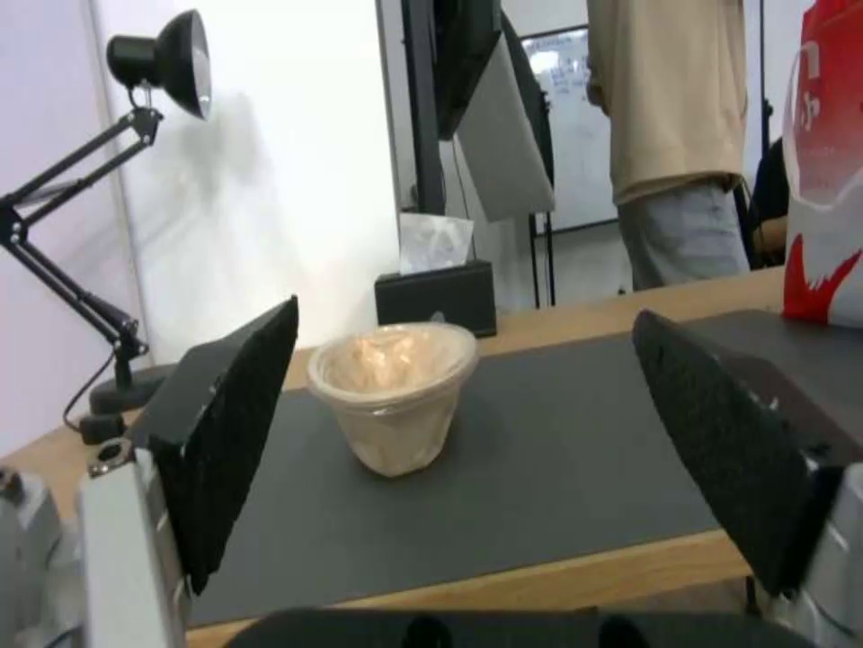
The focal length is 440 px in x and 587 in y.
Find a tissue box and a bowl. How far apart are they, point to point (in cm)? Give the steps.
Tissue box: at (436, 296), depth ≈ 73.1 cm
Bowl: at (393, 396), depth ≈ 30.4 cm
Gap across the image ≈ 8.0 cm
Depth gap = 73.1 - 30.4 = 42.7 cm
Distance = sqrt(gap across the image^2 + depth gap^2) = sqrt(8.0^2 + 42.7^2) = 43.4 cm
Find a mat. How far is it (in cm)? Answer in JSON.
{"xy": [538, 468], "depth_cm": 34.6}
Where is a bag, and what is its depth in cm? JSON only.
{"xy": [822, 179], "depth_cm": 47.1}
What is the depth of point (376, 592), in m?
0.258
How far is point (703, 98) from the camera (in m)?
1.136
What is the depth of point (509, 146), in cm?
196.8
